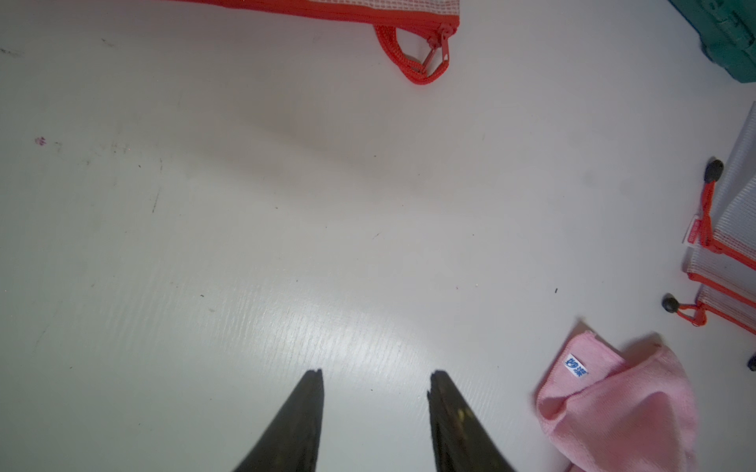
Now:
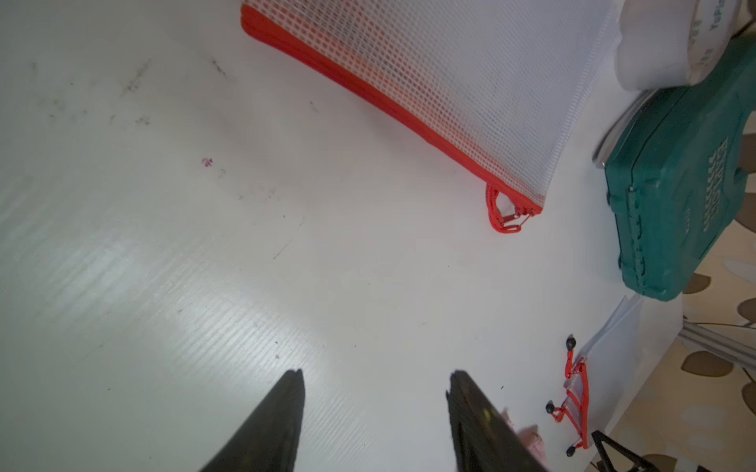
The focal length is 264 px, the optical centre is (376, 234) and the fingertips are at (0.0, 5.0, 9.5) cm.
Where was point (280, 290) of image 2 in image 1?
[176, 242]
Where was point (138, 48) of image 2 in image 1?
out of view
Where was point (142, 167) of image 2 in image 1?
out of view
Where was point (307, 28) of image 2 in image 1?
out of view
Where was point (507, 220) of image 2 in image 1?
[427, 63]
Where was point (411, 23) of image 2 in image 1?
out of view
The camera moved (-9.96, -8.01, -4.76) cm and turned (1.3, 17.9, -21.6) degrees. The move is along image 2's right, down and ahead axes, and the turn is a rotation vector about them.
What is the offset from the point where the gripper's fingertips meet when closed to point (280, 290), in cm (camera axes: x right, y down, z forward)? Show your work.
Same point in image 1: (176, 242)
Lens distortion: small
Corrected for the turn = (176, 242) rotated by (-1.3, -17.9, 21.6) degrees = (18, 130)
Parallax in x = 18 - 280 = -262 px
Pixels from centre = 18 - 376 = -358 px
Depth = (focal length × move right - pixels from centre × move ahead) / parallax = (264 × (-9.96) - (-358) × (-4.76)) / (-262) = (-2629.44 - 1704.08) / (-262) = -4333.52 / (-262) = 16.5 cm
Right of the camera ≈ -6.0 cm
Down from the camera ≈ 3.3 cm
Offset = (right, down, depth) - fingertips = (-6.0, 3.3, 16.5) - (0.0, 5.0, 9.5) = (-6.0, -1.7, 7.0) cm
Between the fingers? no
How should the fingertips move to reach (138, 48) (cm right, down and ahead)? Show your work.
Same point in image 1: out of view, so can't triangulate
Estimated depth ≈ 11.0 cm
Right of the camera ≈ -9.9 cm
Down from the camera ≈ -7.3 cm
Offset = (right, down, depth) - fingertips = (-9.9, -7.3, 11.0) - (0.0, 5.0, 9.5) = (-9.9, -12.3, 1.5) cm
Between the fingers? no
